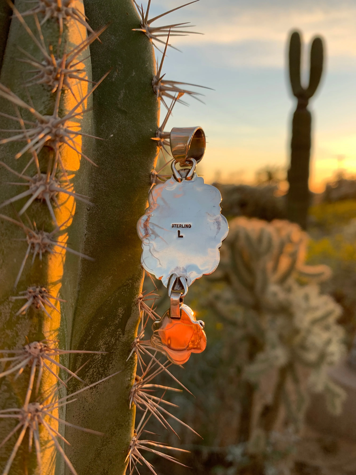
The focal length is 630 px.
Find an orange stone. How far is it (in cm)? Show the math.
Pixel: (179, 336)
Edges: (153, 334), (206, 337)
Size in the image = sqrt((206 - 153)^2 + (337 - 334)^2) = 53 px
Real size: about 1.5 cm
Depth = focal length * real size / size in the image = 630 * 1.5 / 53 = 17.8 cm
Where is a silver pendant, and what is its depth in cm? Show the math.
Pixel: (183, 242)
Edges: (175, 362), (188, 128)
Size in the image = sqrt((188 - 175)^2 + (362 - 128)^2) = 234 px
Real size: about 6.5 cm
Depth = focal length * real size / size in the image = 630 * 6.5 / 234 = 17.5 cm
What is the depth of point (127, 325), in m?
0.181
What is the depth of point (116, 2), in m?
0.173
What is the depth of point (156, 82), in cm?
17.6
